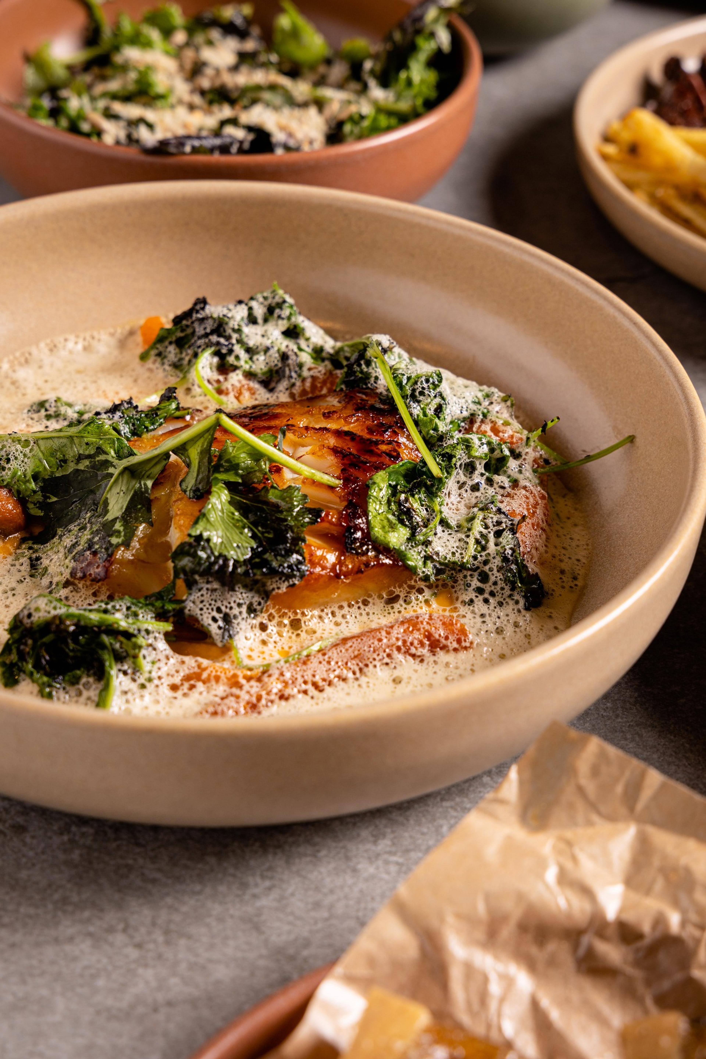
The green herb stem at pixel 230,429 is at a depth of 37.7 centimeters.
